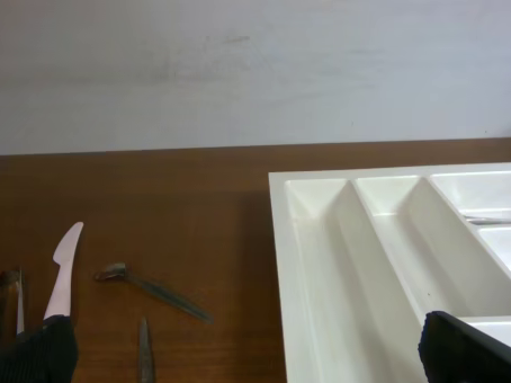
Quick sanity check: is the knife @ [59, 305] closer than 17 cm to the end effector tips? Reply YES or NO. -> NO
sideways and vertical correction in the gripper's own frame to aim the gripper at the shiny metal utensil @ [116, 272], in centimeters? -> left by 13.4 cm and down by 14.8 cm
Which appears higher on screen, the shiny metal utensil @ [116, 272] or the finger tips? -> the shiny metal utensil @ [116, 272]
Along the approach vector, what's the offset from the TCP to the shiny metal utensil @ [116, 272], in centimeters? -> roughly 22.4 cm
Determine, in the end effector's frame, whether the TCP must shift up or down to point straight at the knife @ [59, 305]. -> down
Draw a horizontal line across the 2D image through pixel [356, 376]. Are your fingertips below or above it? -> above
